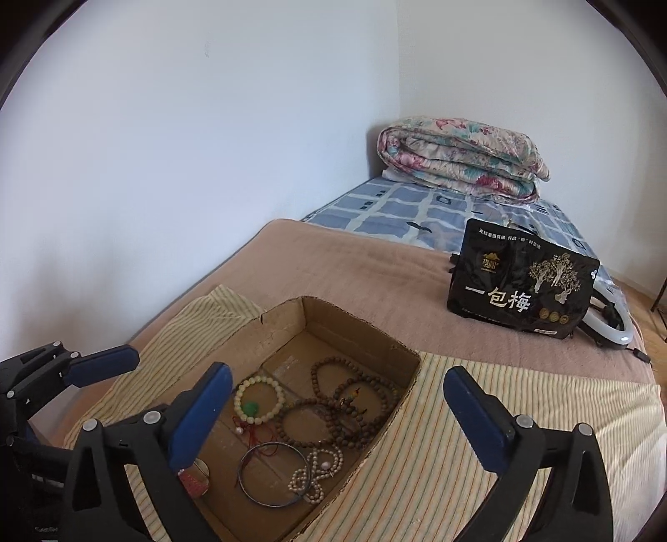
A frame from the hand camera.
The spot at [281, 115] or the black snack bag at [521, 283], which one's closer? Closer: the black snack bag at [521, 283]
Give me the depth of the spot at [379, 103]. 955 millimetres, roughly.
ok so the spot at [252, 274] and the spot at [497, 434], which one is further away from the camera in this shot Farther: the spot at [252, 274]
Give the depth of the spot at [517, 105] relative to the camera. Close to 858 millimetres.
Camera distance of the spot at [240, 126]? It's 422 millimetres away.
Estimate depth: the spot at [530, 270]. Roughly 285 millimetres from the viewpoint.
Using depth, how far is the black snack bag at [521, 283] from the spot at [497, 434]? Somewhere around 324 millimetres.
